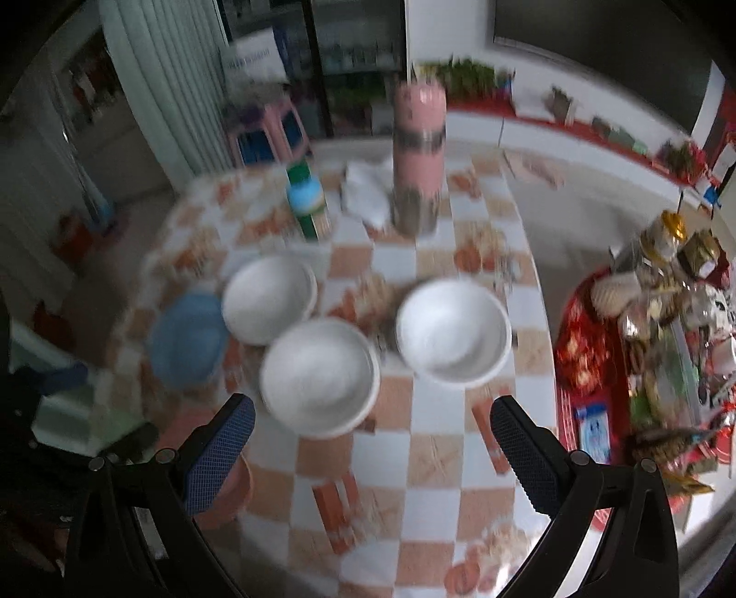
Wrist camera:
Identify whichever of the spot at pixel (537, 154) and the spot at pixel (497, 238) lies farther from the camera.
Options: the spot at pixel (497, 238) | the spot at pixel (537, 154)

the spot at pixel (537, 154)

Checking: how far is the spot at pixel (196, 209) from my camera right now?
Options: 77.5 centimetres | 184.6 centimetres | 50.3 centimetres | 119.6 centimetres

50.3 centimetres

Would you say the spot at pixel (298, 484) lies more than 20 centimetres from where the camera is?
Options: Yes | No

Yes

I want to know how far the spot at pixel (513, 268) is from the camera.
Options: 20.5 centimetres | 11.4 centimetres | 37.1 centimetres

37.1 centimetres

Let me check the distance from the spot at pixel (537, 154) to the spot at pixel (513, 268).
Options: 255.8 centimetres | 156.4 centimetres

156.4 centimetres

